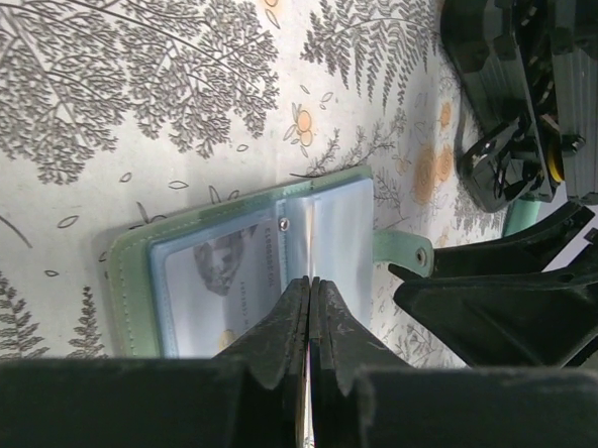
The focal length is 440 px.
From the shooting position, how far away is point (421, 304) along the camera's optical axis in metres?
0.22

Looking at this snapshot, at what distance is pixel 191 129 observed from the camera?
0.498ft

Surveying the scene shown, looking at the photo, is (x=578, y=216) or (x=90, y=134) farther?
(x=578, y=216)

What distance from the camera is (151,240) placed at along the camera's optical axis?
0.446 ft

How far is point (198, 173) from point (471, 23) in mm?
229

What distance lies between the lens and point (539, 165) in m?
0.42

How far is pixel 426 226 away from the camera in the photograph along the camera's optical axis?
1.103ft

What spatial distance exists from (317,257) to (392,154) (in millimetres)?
106

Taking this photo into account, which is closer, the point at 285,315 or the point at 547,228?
the point at 285,315

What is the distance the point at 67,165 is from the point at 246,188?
70 millimetres

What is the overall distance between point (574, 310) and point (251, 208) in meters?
0.16

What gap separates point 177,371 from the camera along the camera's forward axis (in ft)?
0.11

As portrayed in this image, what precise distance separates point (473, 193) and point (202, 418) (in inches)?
16.15

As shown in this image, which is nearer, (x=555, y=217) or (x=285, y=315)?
(x=285, y=315)

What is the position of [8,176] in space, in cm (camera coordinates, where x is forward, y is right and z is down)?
(11.0, -7.2, -1.2)

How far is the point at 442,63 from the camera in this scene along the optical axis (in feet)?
1.04

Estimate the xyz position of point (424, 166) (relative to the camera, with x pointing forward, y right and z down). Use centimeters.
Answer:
(31.8, 9.3, -4.2)

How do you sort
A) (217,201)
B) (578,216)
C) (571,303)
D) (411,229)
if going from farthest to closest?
1. (411,229)
2. (578,216)
3. (571,303)
4. (217,201)

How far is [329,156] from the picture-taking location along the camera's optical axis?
21.9 cm

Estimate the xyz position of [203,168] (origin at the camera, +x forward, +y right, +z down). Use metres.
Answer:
(0.158, -0.034, -0.020)

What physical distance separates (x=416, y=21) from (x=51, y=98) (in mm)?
233

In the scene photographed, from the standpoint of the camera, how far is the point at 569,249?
0.26 m

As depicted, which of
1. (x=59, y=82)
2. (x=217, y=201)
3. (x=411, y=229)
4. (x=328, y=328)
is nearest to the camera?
(x=328, y=328)
